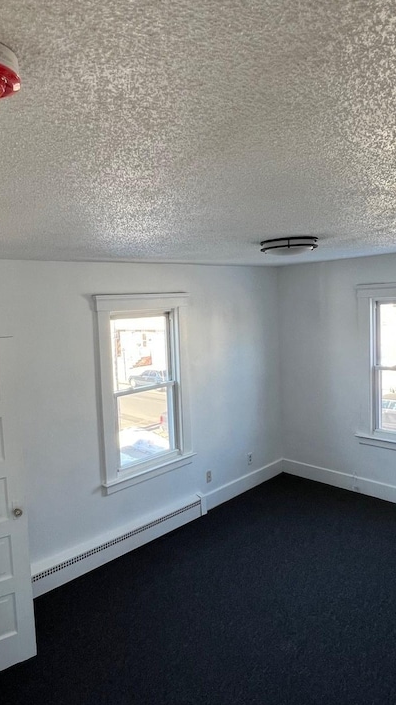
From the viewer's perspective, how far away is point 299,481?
219 inches

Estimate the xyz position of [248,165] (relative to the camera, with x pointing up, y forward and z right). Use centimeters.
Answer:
(50, 130, 13)

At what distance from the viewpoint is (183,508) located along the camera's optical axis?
176 inches

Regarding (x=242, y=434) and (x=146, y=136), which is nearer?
(x=146, y=136)

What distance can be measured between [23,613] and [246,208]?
264 centimetres

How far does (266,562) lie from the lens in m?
3.91

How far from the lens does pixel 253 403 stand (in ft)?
17.5

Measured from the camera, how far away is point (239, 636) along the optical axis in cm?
307

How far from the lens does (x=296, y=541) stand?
4.24m

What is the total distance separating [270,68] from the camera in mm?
754

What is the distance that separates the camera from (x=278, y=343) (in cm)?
565

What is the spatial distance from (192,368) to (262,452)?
1.58 m

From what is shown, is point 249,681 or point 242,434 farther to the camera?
point 242,434

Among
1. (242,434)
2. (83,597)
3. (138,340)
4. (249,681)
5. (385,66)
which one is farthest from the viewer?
(242,434)

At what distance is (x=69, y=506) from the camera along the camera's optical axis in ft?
11.8

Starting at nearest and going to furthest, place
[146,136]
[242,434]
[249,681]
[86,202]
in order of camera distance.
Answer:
[146,136]
[86,202]
[249,681]
[242,434]

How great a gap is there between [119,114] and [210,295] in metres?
3.87

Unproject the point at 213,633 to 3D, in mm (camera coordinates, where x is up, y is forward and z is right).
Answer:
(-1800, 3092, 89)

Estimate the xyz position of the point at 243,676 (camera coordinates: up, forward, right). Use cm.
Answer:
(-184, 276, 25)

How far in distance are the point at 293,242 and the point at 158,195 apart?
157 cm

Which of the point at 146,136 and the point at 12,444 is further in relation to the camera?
the point at 12,444

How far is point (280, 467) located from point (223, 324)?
6.59ft

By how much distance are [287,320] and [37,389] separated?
315cm
